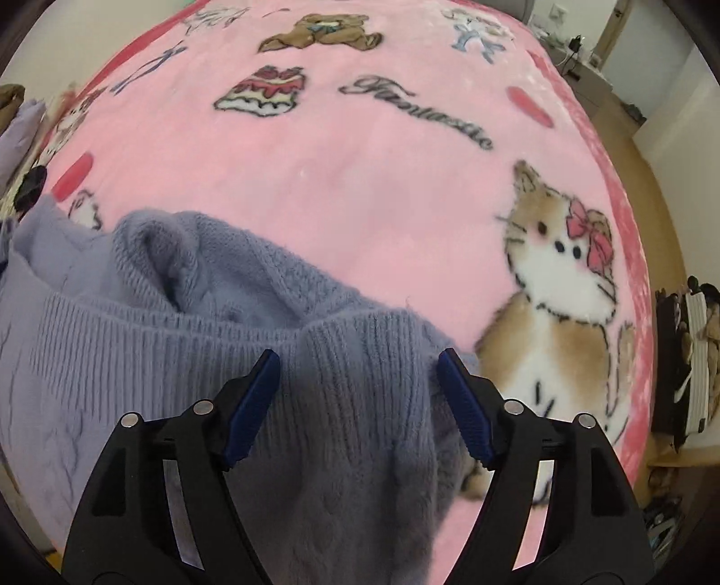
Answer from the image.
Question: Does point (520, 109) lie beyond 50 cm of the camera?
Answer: No

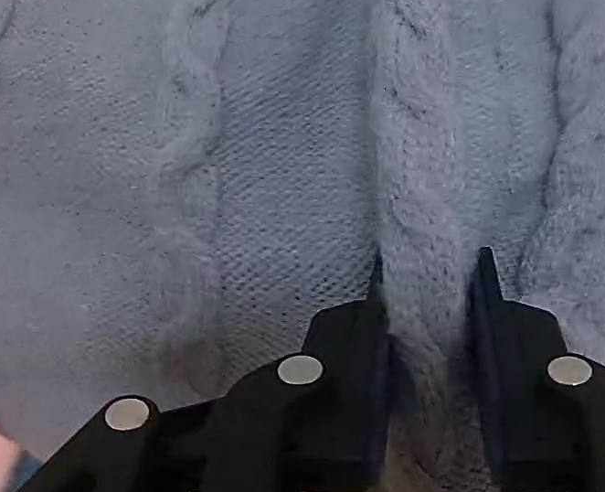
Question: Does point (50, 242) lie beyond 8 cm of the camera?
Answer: Yes

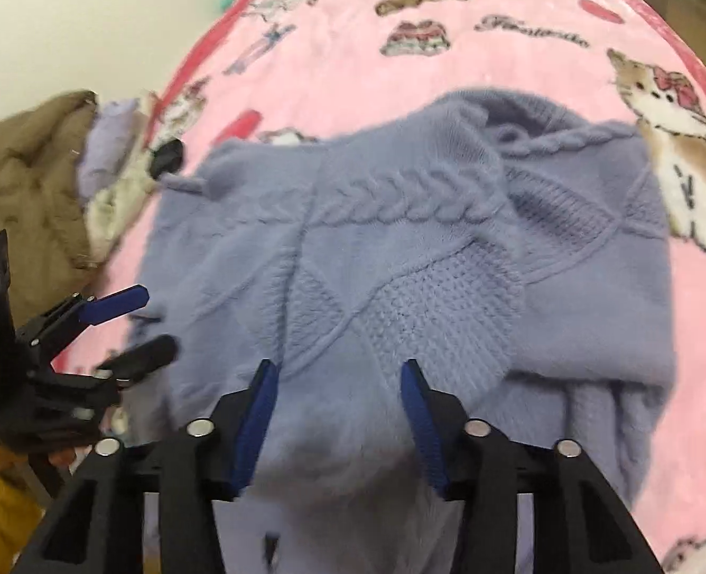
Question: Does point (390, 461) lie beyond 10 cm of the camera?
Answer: Yes

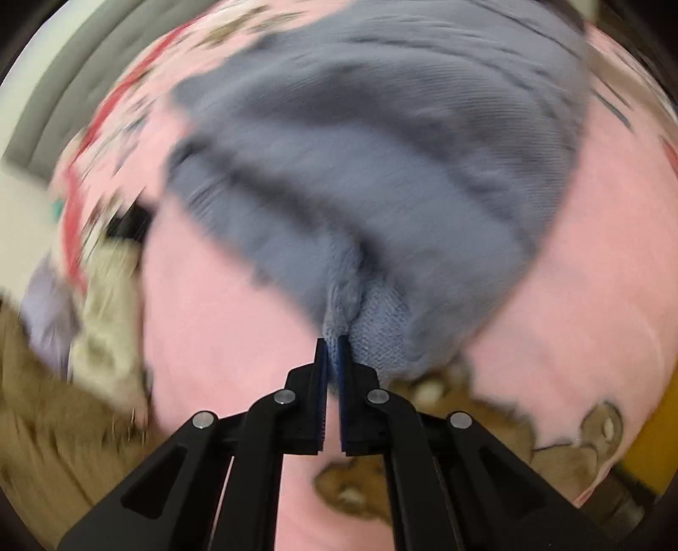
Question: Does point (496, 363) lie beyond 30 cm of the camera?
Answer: No

